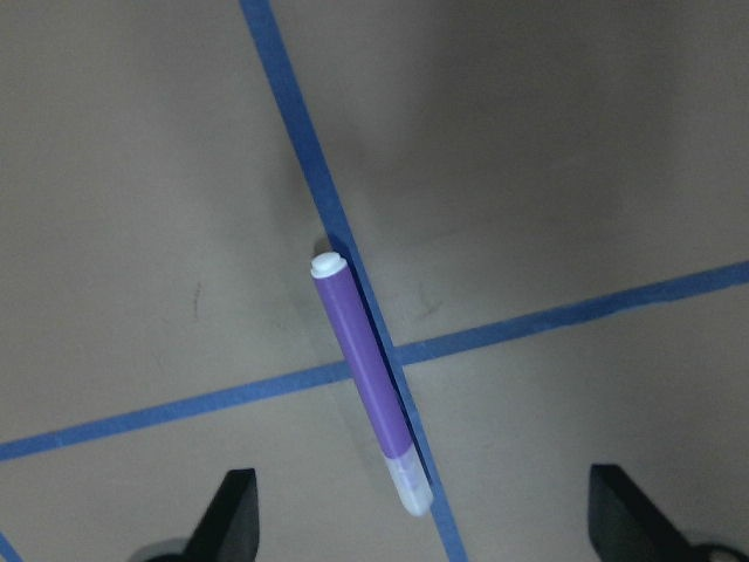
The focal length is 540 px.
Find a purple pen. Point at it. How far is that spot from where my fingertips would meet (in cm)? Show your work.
Where the fingertips would meet: at (419, 477), depth ≈ 16.0 cm
Purple pen: at (336, 287), depth ≈ 20.5 cm
Ahead = object depth - fingertip depth = 20.5 - 16.0 = 4.5 cm
Right of the fingertips ≈ -2.8 cm
Down from the fingertips ≈ -5.6 cm
Distance = √(ahead² + right² + down²) = √(4.5² + (-2.8)² + (-5.6)²) = 7.7 cm
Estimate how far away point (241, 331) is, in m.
0.22
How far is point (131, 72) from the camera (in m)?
0.18
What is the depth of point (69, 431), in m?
0.25
